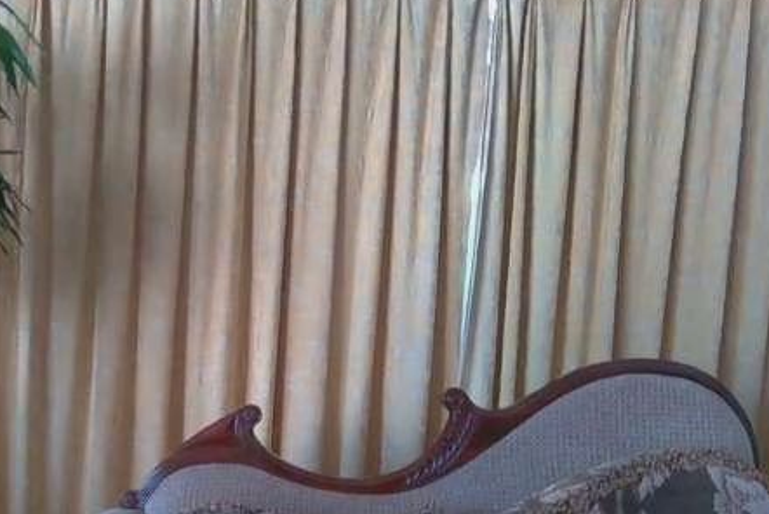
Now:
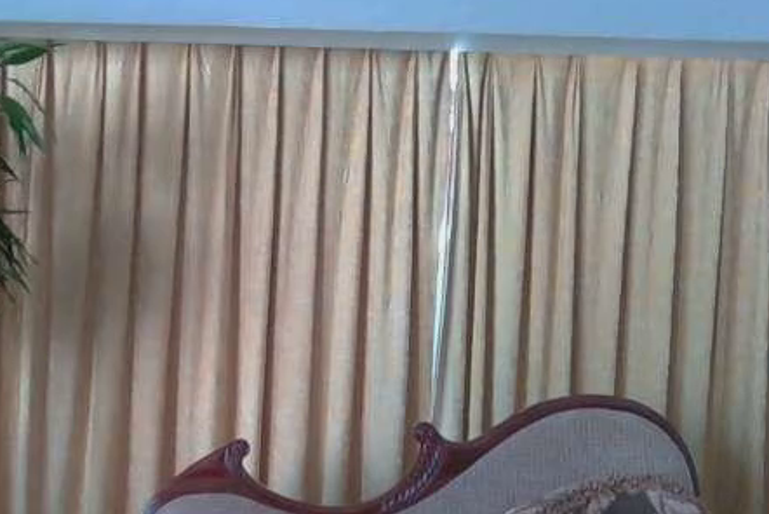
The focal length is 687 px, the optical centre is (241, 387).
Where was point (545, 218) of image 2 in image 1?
[590, 163]
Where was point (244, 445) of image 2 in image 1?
[255, 411]
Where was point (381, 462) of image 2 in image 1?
[405, 431]
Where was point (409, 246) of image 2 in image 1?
[439, 194]
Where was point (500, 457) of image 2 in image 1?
[537, 427]
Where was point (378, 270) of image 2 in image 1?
[404, 221]
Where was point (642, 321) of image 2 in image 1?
[695, 278]
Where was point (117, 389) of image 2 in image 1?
[120, 349]
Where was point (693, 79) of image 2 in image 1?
[766, 2]
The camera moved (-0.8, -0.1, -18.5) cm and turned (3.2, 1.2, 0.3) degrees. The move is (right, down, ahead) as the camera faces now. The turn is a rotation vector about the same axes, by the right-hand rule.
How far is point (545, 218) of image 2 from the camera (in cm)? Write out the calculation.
In image 1: (590, 163)
Lens distortion: small
With the camera's turn undone = (590, 163) rotated by (-3.2, -1.2, -0.3) degrees = (566, 205)
Parallax in x = 566 − 545 = 21 px
Pixels from centre = 566 − 241 = 325 px
Depth = (focal length × move right − pixels from centre × move ahead) / parallax = (687 × (-0.8) − 325 × (-18.5)) / 21 = (-549.6 − (-6012.5)) / 21 = 5462.9 / 21 = 260.1 cm
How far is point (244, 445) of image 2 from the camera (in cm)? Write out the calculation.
In image 1: (255, 411)
Lens distortion: small
With the camera's turn undone = (255, 411) rotated by (-3.2, -1.2, -0.3) degrees = (241, 449)
Parallax in y = 449 − 445 = 4 px, too small to triangulate
Estimated depth ≈ 207.9 cm
